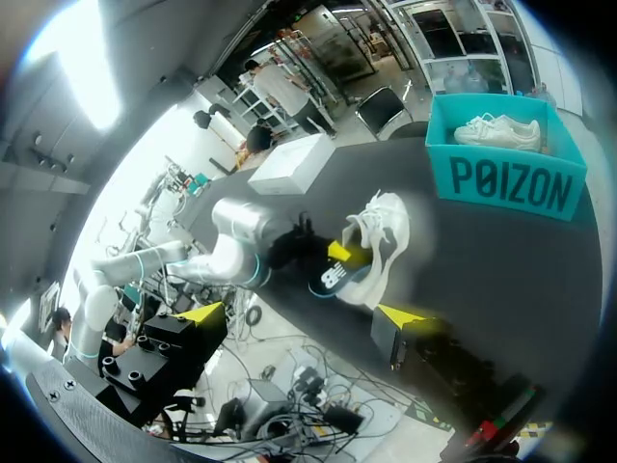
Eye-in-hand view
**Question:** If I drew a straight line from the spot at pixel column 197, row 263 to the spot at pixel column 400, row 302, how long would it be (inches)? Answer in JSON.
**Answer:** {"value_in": 20.7}

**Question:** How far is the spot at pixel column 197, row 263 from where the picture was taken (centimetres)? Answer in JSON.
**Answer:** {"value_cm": 52.5}

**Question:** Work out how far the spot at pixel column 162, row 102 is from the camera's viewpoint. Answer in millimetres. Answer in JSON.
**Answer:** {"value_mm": 3139}

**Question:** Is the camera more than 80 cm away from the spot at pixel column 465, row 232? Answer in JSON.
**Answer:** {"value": false}

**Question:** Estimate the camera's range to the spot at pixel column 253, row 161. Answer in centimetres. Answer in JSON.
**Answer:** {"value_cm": 479.6}

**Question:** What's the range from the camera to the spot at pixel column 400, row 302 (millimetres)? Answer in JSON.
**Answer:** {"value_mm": 353}

